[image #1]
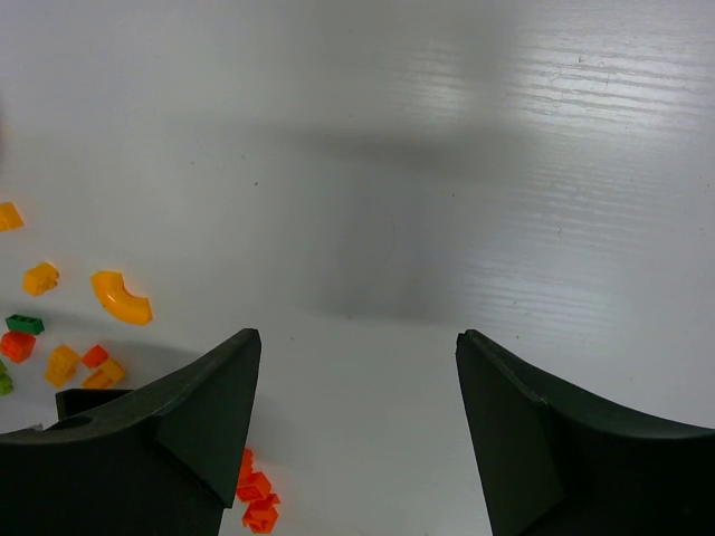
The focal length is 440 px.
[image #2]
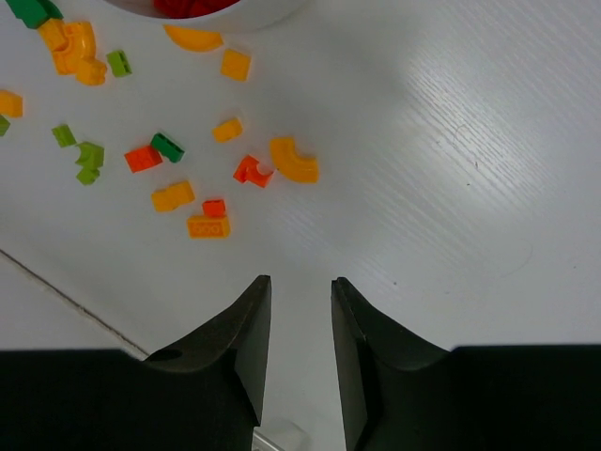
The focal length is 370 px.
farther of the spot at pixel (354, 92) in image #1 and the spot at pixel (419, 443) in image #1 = spot at pixel (419, 443) in image #1
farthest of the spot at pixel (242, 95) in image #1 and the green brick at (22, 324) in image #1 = green brick at (22, 324) in image #1
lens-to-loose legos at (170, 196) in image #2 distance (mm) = 292
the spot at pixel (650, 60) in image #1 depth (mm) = 168
